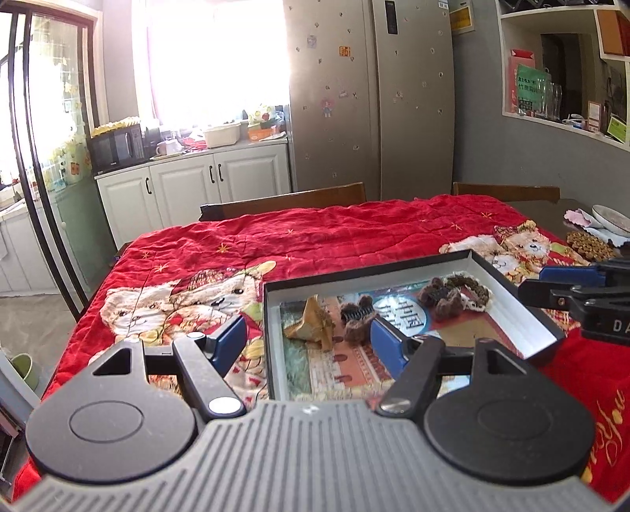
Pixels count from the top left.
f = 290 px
Distance of pixel (179, 47) from the lens? Answer: About 166.3 centimeters.
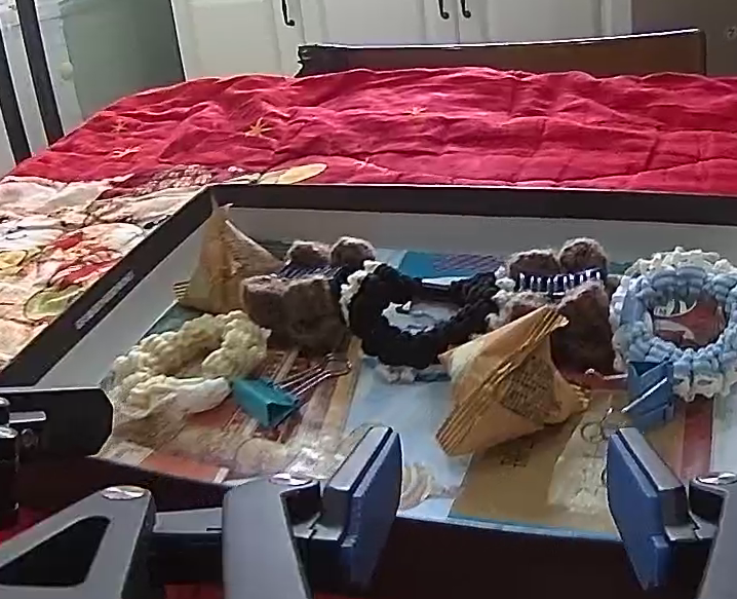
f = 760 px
Distance of pixel (380, 395) from the lens? Answer: About 30.6 centimeters.
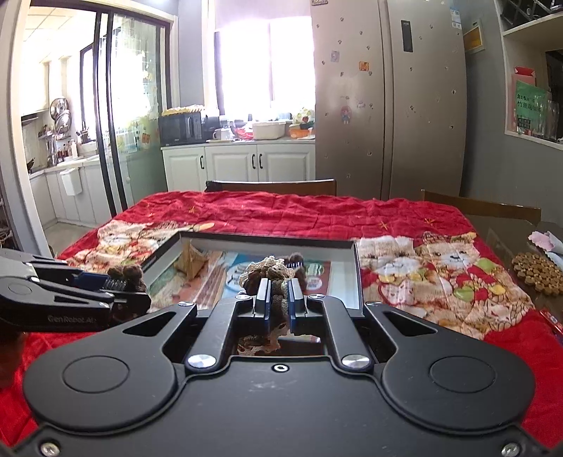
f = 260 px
Distance of pixel (191, 61) from the lens? Answer: About 208.9 centimeters.
